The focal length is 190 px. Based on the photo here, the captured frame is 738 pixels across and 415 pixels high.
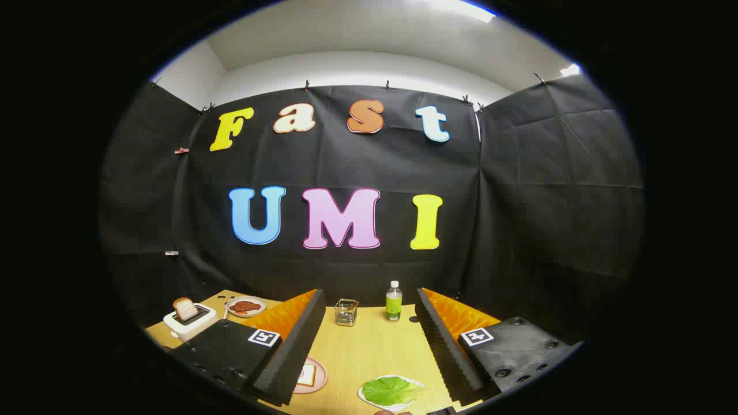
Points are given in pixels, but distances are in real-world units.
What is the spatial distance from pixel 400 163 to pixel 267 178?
2.142ft

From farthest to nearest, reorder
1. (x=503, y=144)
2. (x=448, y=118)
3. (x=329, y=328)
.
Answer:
(x=448, y=118), (x=503, y=144), (x=329, y=328)

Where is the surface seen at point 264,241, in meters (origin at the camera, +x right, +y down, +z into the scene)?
(-0.535, 0.148, 0.801)

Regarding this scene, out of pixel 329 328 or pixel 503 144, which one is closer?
pixel 329 328

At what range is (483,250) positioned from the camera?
0.866m

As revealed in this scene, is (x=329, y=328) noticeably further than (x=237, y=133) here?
No

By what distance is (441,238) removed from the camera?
2.943ft

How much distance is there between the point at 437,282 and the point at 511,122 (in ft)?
3.552

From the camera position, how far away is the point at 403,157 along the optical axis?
0.870 meters

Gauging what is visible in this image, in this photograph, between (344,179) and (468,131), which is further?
(468,131)

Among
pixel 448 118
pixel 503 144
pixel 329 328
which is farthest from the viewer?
pixel 448 118

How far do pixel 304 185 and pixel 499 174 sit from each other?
0.979m

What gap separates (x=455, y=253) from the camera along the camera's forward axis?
2.990 ft

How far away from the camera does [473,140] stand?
91.9 centimetres

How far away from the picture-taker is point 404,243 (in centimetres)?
86.9

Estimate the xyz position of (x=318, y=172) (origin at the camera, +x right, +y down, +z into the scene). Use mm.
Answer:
(-256, -224, 819)

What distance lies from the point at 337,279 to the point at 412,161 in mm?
744

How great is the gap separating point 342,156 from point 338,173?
0.308 feet

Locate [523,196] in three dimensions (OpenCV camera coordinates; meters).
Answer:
(0.694, -0.102, 0.679)

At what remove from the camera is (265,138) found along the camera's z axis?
793 mm

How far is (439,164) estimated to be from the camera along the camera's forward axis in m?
0.894

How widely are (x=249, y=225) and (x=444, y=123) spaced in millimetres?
1213

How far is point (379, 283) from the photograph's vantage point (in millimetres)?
854
